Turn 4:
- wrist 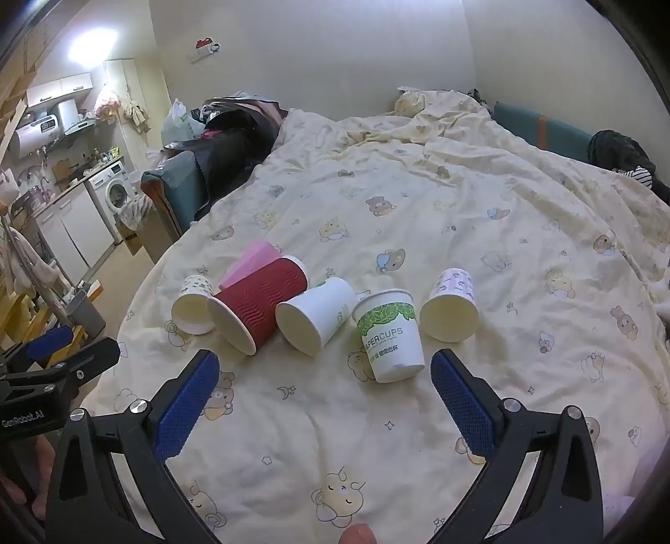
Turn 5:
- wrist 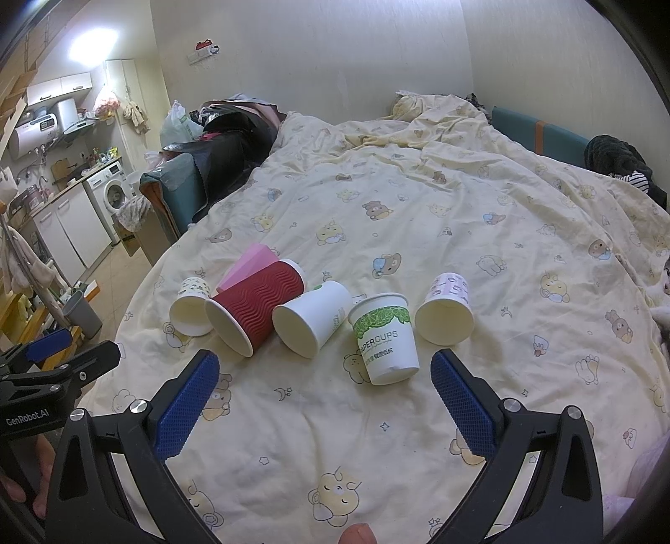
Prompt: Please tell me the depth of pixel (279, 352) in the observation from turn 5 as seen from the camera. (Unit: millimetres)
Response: 310 mm.

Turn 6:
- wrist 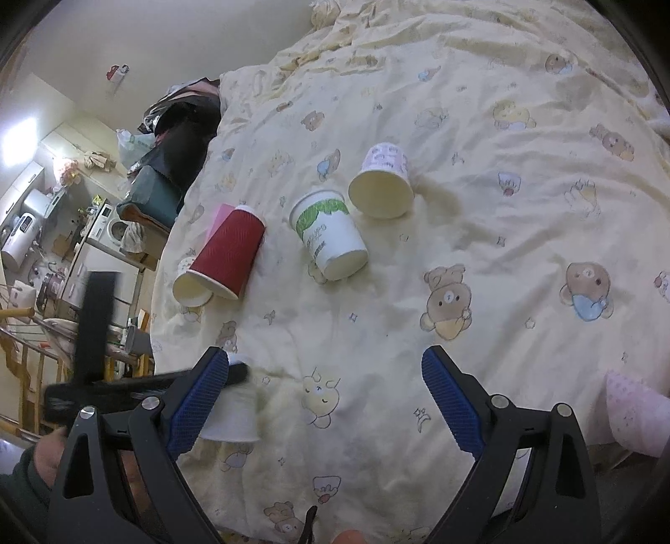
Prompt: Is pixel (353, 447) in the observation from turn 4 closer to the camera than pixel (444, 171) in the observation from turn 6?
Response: Yes.

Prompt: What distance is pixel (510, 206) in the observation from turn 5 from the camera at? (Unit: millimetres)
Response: 461 mm.

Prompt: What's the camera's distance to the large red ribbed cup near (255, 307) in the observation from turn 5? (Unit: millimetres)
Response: 292 mm.

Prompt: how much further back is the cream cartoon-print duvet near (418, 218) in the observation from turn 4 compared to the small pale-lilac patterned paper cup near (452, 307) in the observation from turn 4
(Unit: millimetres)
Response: 202 mm.

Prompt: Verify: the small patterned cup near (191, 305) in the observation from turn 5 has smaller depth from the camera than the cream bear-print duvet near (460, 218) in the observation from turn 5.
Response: Yes.

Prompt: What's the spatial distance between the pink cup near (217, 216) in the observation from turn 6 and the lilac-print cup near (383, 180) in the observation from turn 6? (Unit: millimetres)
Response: 287 mm.

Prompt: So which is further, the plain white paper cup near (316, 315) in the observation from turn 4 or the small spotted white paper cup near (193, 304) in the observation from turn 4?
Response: The small spotted white paper cup.

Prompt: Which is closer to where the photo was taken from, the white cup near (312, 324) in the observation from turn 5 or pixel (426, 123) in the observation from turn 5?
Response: The white cup near (312, 324) in the observation from turn 5.

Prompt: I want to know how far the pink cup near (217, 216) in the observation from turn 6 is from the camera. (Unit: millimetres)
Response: 399 mm.

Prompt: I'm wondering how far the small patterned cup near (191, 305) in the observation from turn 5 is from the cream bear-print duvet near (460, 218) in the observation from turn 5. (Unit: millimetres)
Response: 487 mm.

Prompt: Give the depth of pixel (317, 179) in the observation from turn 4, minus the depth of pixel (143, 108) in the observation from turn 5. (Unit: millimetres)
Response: -1409 mm.

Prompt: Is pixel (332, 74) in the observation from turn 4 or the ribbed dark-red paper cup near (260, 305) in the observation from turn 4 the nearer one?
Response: The ribbed dark-red paper cup near (260, 305) in the observation from turn 4.

